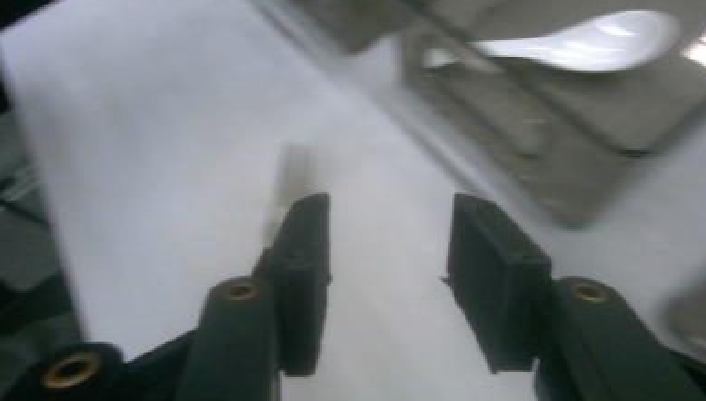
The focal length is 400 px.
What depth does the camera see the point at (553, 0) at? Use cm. 27.1 centimeters
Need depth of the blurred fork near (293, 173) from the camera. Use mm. 255 millimeters
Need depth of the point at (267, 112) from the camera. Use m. 0.281 meters
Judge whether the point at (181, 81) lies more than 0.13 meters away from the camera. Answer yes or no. yes
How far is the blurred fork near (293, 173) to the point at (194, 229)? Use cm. 7.2 centimeters
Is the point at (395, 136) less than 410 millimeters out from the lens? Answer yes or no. yes
